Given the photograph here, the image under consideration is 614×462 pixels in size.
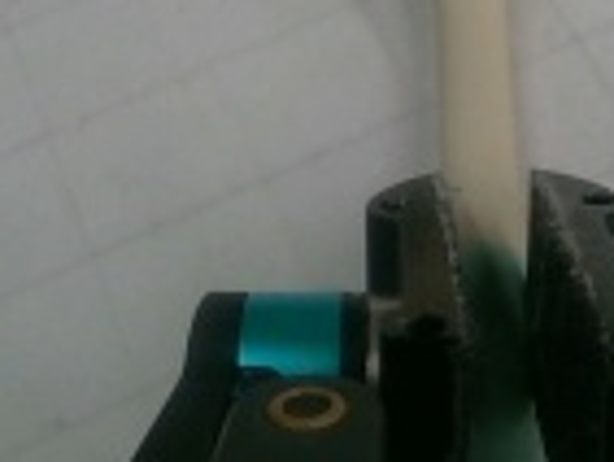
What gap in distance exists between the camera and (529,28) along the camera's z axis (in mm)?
129

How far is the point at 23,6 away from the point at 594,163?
85mm

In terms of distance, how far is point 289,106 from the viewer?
129 mm

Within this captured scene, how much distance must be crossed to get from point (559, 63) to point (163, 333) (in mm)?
63

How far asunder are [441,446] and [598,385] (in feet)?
0.042

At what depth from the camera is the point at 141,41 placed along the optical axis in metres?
0.137

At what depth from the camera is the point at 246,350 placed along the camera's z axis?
0.077 m

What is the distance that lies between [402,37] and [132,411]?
6.1 cm

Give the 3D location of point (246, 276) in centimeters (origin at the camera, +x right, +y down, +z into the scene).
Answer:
(-0.7, 0.6, 12.1)

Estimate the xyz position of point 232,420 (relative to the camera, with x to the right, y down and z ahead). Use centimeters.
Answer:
(-0.5, 1.3, 6.6)

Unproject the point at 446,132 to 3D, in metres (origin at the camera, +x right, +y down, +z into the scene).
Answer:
(0.016, -0.011, 0.109)

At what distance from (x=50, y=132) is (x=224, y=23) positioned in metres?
0.028

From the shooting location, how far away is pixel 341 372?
0.075 metres

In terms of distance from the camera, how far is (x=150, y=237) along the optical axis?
12.5cm

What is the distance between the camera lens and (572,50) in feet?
0.417

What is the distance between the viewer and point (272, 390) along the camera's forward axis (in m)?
0.068

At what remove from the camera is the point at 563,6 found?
0.130 m

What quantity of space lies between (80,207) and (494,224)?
5.7cm
